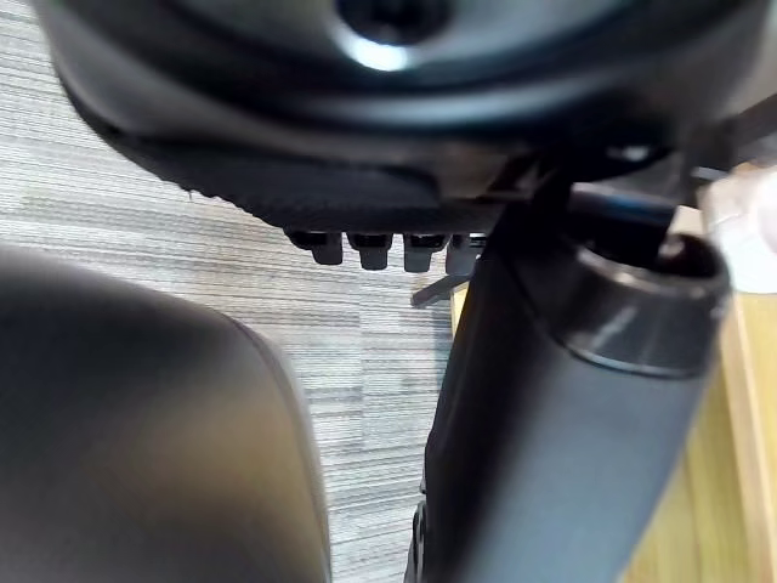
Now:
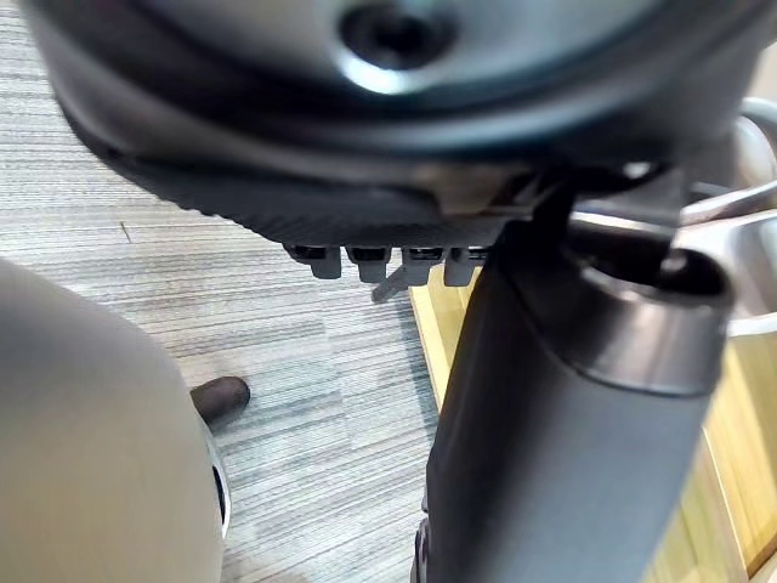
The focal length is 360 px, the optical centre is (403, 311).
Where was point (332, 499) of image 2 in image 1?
[333, 496]
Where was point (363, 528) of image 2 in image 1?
[359, 533]
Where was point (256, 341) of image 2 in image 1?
[291, 322]
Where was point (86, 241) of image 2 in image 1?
[152, 194]
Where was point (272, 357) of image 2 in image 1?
[303, 340]
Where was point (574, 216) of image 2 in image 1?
moved
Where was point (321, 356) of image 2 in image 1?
[350, 349]
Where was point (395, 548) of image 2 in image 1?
[387, 560]
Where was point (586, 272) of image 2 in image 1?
on the gripper
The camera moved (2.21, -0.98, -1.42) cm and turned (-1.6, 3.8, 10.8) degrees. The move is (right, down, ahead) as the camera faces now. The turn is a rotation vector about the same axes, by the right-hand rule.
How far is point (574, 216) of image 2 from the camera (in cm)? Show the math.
Same point in image 1: it moved, so can't triangulate
Depth by eye: about 4.4 cm
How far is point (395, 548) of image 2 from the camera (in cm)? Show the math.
Same point in image 1: (387, 560)
Lens distortion: small
With the camera's turn undone = (387, 560) rotated by (1.6, -3.8, -10.8) degrees = (409, 546)
Parallax in x = 409 - 395 = 14 px
Pixels from centre = 409 - 403 = 6 px
Depth = (focal length * move right - pixels from centre * move ahead) / parallax = (360 * 2.21 - 6 * (-1.42)) / 14 = (795.6 - (-8.52)) / 14 = 804.12 / 14 = 57.4 cm
